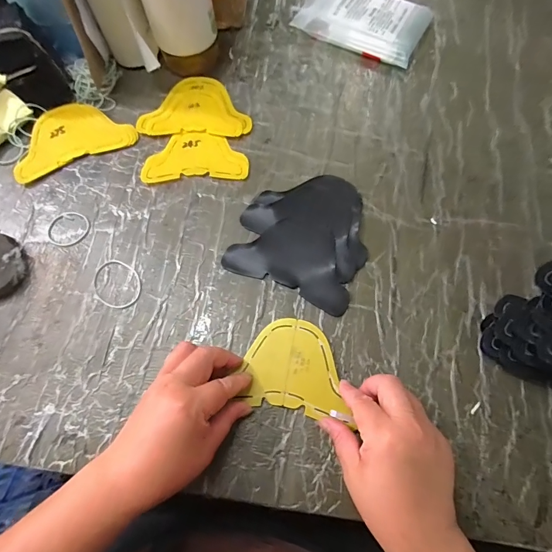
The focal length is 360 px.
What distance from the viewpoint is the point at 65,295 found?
1.273ft

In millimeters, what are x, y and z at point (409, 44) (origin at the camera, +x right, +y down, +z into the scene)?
(175, -305, 472)

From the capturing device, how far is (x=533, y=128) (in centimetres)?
44.2

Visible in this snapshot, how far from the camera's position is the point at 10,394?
1.144 feet

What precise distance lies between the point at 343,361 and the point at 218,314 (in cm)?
13.6

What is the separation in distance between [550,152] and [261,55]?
39.1 centimetres

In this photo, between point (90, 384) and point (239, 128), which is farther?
point (239, 128)

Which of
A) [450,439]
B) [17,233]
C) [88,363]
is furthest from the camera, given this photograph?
[17,233]

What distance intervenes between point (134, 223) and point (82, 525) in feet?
0.953

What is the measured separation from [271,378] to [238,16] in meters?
0.496

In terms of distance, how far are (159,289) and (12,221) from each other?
202 mm

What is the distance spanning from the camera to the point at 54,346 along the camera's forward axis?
1.209ft

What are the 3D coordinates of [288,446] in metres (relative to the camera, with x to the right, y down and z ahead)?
(0.011, 0.155, 0.325)

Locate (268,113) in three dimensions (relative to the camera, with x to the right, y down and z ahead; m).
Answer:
(-0.010, -0.212, 0.467)

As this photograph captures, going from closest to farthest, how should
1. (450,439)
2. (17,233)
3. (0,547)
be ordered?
(0,547) → (450,439) → (17,233)

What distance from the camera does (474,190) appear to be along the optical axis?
0.417m

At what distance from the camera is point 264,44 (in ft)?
1.678

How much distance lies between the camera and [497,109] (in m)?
0.459

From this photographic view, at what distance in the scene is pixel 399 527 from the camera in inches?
9.89

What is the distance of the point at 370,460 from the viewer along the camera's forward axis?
0.864 ft

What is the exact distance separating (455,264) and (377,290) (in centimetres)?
9.1

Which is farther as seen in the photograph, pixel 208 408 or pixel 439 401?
pixel 439 401

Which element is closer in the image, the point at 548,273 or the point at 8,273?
the point at 548,273
